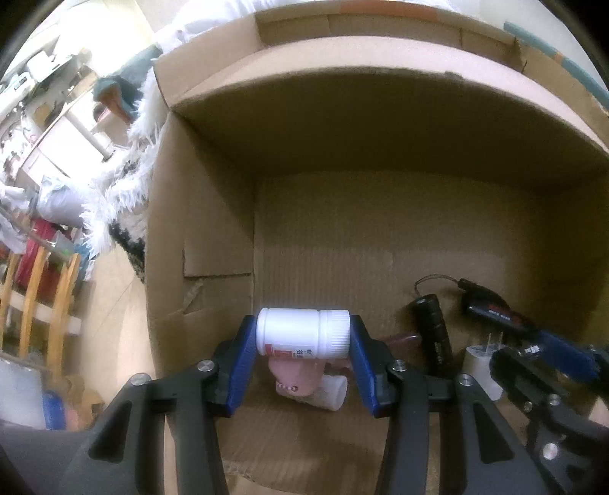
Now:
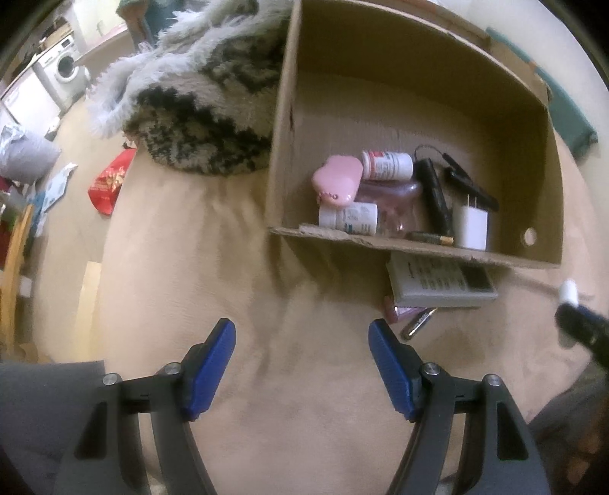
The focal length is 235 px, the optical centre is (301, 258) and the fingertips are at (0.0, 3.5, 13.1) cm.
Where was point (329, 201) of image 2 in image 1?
[287, 393]
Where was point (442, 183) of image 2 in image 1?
[453, 322]
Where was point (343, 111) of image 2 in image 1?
[313, 236]
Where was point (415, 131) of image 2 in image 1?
[419, 246]
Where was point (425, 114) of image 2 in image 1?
[437, 211]
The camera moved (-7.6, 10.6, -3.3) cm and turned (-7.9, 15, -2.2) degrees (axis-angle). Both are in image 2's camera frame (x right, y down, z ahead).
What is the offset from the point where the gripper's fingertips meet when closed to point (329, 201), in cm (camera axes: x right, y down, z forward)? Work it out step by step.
Match in image 1: (287, 393)
Lens distortion: too large to triangulate
Depth by eye ≈ 17.2 cm
Right of the camera = (x - centre x) · depth / focal length = (329 - 301) · 17.2 / 235 = 2.0 cm
Down from the camera = (y - centre y) · depth / focal length = (201 - 258) · 17.2 / 235 = -4.2 cm
Offset = (right, down, depth) - fingertips = (2.0, -4.2, 17.2) - (0.0, 3.5, 13.1) = (2.0, -7.7, 4.1) cm
Would the fingertips close on that exact spot? no
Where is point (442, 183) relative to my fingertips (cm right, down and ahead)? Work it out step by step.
Match in image 1: (453, 322)
Lens distortion: too large to triangulate
Depth by eye ≈ 20.6 cm
Right of the camera ≈ 14.9 cm
Down from the camera ≈ -7.9 cm
Offset = (right, down, depth) - fingertips = (14.9, -7.9, 20.6) - (0.0, 3.5, 13.1) = (14.9, -11.4, 7.5) cm
Would the fingertips close on that exact spot? no
